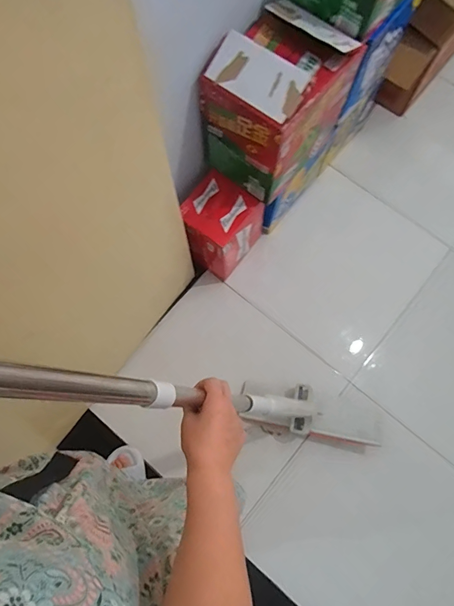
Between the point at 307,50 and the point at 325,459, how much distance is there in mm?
1082

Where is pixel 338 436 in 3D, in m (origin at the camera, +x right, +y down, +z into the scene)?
(0.331, 0.402, 1.185)

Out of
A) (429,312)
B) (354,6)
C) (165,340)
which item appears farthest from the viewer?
(429,312)

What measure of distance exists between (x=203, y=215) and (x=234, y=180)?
13.1 cm

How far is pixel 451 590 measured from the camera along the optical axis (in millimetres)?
1132

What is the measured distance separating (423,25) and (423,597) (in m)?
1.70

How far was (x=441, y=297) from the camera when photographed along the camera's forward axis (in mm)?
1483

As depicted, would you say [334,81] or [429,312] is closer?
[334,81]

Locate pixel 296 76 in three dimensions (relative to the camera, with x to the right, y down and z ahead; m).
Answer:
(0.142, -0.462, 0.839)

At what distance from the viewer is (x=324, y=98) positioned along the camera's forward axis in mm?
937

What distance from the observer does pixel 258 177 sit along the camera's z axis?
3.468 feet

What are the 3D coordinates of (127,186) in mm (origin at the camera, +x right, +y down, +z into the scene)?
(-188, -220, 761)

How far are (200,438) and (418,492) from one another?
1.19m

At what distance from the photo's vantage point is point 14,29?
1.476 feet

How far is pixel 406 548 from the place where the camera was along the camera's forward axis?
4.070 ft

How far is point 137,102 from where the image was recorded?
657mm

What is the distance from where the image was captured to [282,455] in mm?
1208

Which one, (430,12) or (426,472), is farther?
(426,472)

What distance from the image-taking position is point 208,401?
48.3 cm

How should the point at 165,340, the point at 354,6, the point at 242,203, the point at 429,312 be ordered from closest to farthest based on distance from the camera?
the point at 354,6 → the point at 242,203 → the point at 165,340 → the point at 429,312

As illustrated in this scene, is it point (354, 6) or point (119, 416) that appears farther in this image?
point (119, 416)

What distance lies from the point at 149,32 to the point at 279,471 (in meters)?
1.16

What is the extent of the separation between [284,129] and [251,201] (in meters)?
0.29
